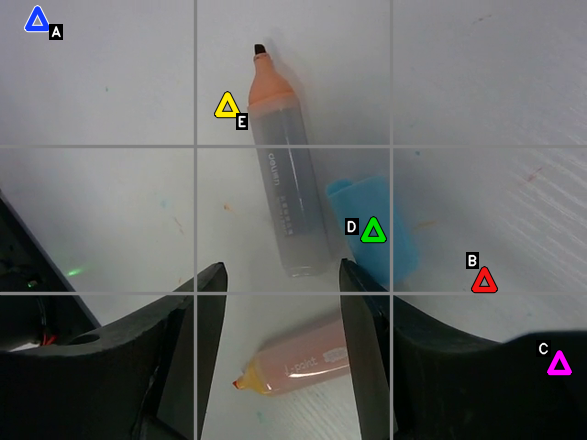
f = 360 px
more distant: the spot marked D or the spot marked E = the spot marked E
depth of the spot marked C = 3.2 centimetres
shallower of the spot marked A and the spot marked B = the spot marked B
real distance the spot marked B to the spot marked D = 4.4 centimetres
